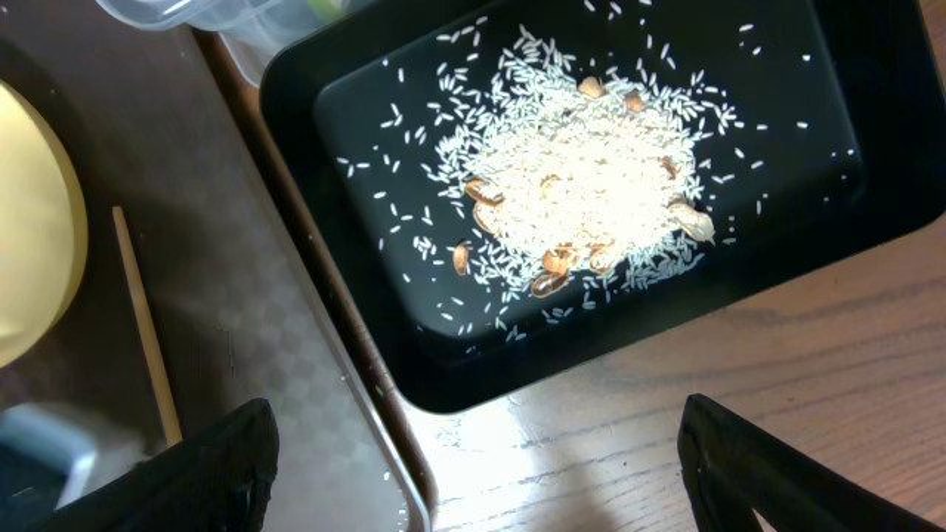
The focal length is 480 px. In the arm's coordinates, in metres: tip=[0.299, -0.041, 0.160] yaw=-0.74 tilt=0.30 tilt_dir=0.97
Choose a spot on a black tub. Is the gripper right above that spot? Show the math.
Black tub: at (838, 74)
Going straight down, the gripper lands at: (483, 286)
Offset right in the image ~ 0.175 m
Offset up in the image ~ 0.110 m
Image right, in the arm's axes = (cos(yaw), sin(yaw)) = (cos(-0.74), sin(-0.74)) = (0.738, -0.674)
Image up, in the arm's axes = (-sin(yaw), cos(yaw)) = (0.674, 0.738)
Move = offset right * image right + offset up * image up = 0.175 * (0.738, -0.674) + 0.110 * (0.674, 0.738) = (0.203, -0.037) m
Target = tip + move = (0.299, -0.041) + (0.203, -0.037) = (0.502, -0.078) m
Length of the move = sqrt(0.203**2 + (-0.037)**2) = 0.206 m
Lined up (within 0.02 m)? 0.206 >= 0.02, so no
